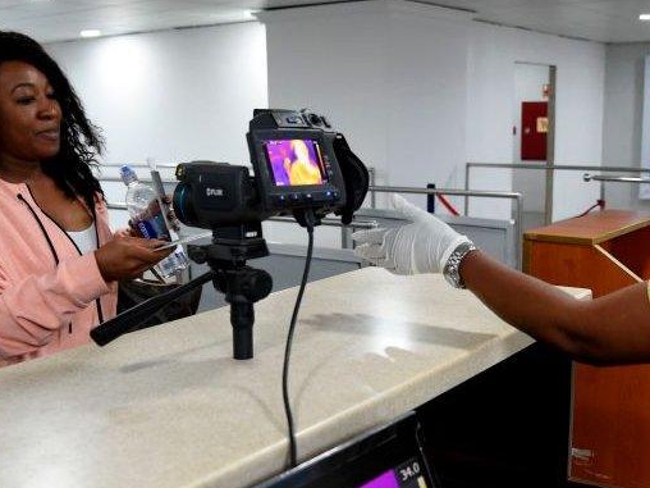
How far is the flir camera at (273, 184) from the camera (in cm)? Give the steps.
Opposite edges: (176, 184), (370, 173)
Physical size ≈ 22.9 cm
Apparent size = √((370 − 176)² + (184 − 173)²) = 194 px
Focal length ≈ 870 px
Distance from the camera = focal length × physical size ÷ apparent size = 870 × 22.9 ÷ 194 = 102.7 cm
